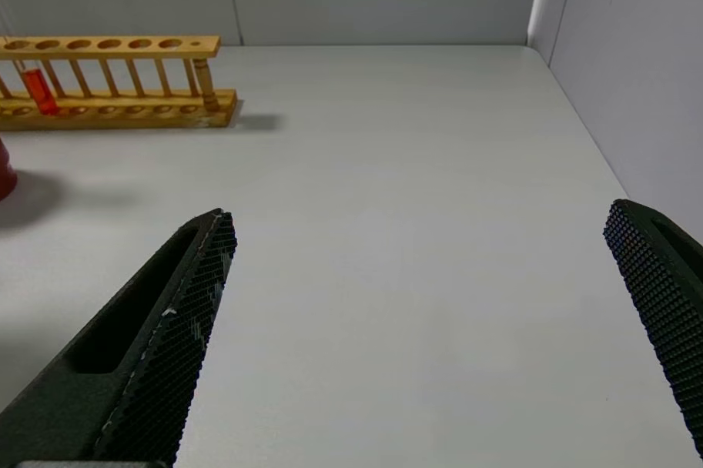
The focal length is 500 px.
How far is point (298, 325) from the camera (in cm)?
35.7
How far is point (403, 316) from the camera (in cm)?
36.9
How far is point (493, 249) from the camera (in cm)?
43.2
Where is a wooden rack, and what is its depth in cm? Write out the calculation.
Location: (198, 106)
Edges: (106, 37), (107, 127)
Size in pixels = √((107 - 106)² + (127 - 37)²) = 90 px
Real size ≈ 9.7 cm
Distance from the camera = focal length × real size / size in pixels = 500 × 9.7 / 90 = 53.9 cm
